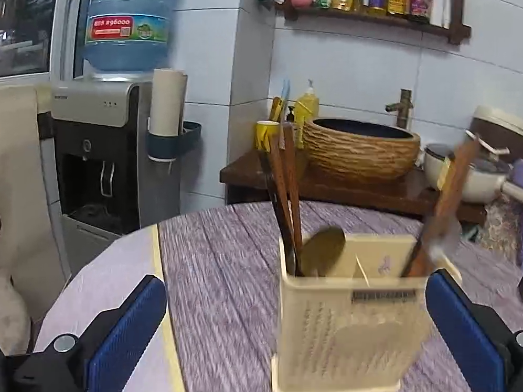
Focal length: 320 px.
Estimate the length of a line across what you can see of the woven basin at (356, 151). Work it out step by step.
Real size ~ 34.2 cm
Opposite edges: (304, 142), (415, 160)
Size in pixels = sqrt((415 - 304)**2 + (160 - 142)**2) = 112 px
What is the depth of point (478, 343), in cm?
7.0
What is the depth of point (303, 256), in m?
0.253
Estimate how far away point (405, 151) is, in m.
0.885
